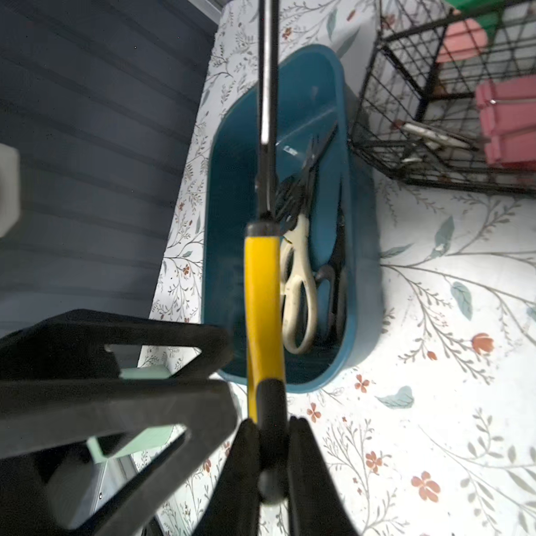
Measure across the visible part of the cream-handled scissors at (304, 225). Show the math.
Actual size: about 19.4 cm
Edge pixels: (292, 353), (313, 139)
Size in pixels = sqrt((313 - 292)^2 + (353 - 139)^2) = 215 px
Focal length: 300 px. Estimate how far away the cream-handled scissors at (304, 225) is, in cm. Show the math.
Depth = focal length * actual size / size in pixels = 300 * 19.4 / 215 = 27.1 cm
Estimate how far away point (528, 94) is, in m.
0.160
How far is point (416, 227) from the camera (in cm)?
22.0
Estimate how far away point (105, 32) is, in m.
0.430
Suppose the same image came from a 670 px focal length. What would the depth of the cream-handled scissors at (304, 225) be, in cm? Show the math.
Depth = focal length * actual size / size in pixels = 670 * 19.4 / 215 = 60.5 cm
